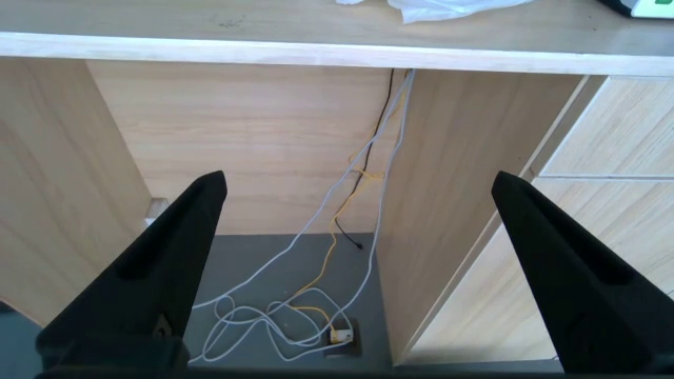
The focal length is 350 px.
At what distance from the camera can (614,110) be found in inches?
13.13

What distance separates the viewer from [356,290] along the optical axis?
119.5 cm

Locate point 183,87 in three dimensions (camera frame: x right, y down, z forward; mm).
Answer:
(-381, -264, 858)

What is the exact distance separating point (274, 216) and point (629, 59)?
1073mm

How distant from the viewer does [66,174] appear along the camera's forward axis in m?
0.74

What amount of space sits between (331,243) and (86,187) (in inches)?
29.96

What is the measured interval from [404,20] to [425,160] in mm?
507

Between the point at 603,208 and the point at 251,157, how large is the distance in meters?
0.84

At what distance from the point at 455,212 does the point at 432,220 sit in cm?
11.7

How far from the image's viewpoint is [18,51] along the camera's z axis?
0.845ft

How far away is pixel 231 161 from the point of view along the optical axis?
1.04 m

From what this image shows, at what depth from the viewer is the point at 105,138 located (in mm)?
881

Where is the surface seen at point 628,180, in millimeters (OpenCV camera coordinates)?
(334, -18, 412)

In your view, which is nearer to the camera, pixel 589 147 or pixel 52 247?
pixel 589 147

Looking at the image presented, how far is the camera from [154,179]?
1081 mm

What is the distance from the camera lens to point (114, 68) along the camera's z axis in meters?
0.82

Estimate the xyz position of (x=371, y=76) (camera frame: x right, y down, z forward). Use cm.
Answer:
(7.6, -29.2, 86.1)

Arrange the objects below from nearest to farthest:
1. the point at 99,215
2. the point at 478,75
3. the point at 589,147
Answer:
the point at 589,147, the point at 478,75, the point at 99,215

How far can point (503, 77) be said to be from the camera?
19.25 inches

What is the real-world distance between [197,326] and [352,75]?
0.88 metres

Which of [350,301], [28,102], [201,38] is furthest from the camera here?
[350,301]

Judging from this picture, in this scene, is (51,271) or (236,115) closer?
(51,271)

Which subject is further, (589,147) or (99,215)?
(99,215)
